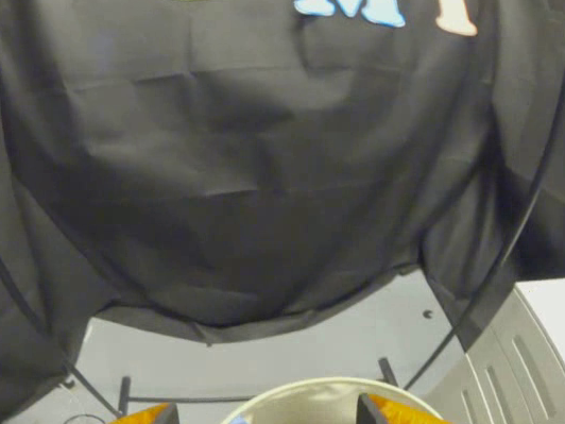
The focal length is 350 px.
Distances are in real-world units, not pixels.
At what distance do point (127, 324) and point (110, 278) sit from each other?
234 millimetres

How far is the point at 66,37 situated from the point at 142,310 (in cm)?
114.3

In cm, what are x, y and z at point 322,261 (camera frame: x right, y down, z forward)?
(13.4, 18.7, 111.4)

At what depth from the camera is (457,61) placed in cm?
88.4

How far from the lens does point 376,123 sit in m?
0.93

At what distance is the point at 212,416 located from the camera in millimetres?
878

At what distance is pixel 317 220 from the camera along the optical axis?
40.59 inches

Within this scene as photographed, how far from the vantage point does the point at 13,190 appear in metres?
0.82

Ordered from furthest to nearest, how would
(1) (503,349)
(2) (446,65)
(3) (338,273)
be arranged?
(3) (338,273) → (2) (446,65) → (1) (503,349)

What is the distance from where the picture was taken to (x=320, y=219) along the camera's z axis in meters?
1.03

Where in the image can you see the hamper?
(320, 403)

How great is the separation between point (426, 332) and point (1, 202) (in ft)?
5.19

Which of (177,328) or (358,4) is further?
(177,328)

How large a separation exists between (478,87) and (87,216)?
1.38 meters

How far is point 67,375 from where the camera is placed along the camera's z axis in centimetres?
93.9

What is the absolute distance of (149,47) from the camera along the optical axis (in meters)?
0.74

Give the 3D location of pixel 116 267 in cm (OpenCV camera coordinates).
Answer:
(-58.1, 21.3, 107.1)

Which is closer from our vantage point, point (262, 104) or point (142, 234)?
point (262, 104)
